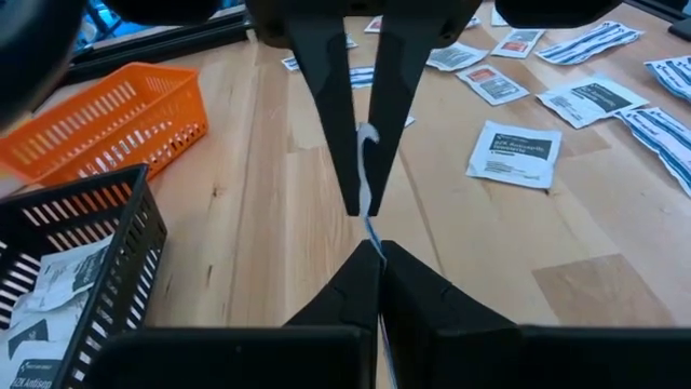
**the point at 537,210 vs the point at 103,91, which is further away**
the point at 103,91

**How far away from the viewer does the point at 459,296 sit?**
~6.9cm

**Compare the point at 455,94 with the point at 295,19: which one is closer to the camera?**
the point at 295,19

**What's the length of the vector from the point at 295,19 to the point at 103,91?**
~33.9cm

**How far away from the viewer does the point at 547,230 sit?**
~19.5cm

